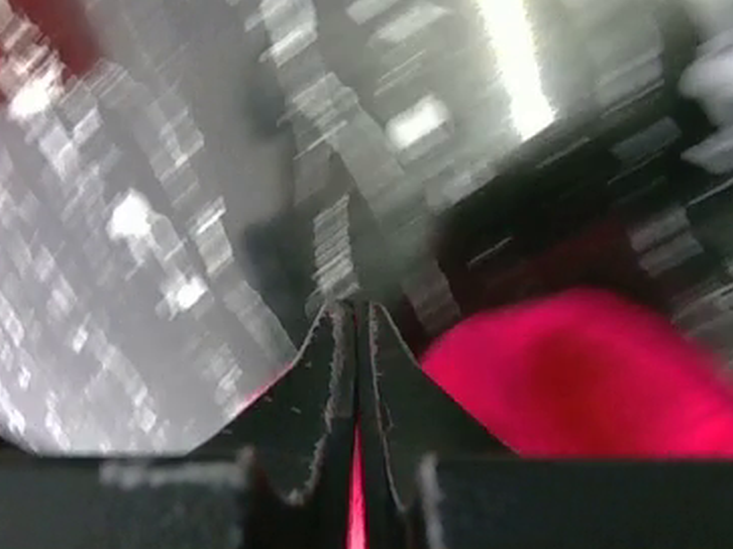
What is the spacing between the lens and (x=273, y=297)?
20.6 cm

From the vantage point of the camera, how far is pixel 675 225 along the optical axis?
10.9 cm

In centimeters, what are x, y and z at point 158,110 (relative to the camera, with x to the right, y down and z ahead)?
(-5.0, -4.0, 18.9)

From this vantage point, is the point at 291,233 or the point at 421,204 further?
the point at 291,233

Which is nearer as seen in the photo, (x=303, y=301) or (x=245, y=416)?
(x=245, y=416)

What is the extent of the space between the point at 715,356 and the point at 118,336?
25.1cm

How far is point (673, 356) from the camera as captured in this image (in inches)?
4.81

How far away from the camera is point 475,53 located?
0.377ft

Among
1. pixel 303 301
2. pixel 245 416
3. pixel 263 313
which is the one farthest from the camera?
pixel 263 313

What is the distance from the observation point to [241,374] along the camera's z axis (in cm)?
25.2

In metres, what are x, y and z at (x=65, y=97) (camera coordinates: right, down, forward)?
(-0.086, -0.050, 0.222)

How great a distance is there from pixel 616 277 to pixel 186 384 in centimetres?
20.6

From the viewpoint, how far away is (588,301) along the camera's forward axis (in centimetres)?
12.9

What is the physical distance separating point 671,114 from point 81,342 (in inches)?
12.52

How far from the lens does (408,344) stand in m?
0.17

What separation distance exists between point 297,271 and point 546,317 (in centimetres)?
7.3

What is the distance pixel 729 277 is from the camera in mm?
108

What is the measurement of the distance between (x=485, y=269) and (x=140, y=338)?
0.633 ft

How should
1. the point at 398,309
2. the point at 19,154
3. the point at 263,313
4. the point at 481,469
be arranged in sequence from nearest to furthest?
the point at 481,469 → the point at 398,309 → the point at 263,313 → the point at 19,154

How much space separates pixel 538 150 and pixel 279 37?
5.5 centimetres

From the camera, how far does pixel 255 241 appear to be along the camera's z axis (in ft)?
0.64

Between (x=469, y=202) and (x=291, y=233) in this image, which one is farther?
(x=291, y=233)

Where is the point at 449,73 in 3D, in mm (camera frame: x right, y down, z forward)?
(13, -31, 121)
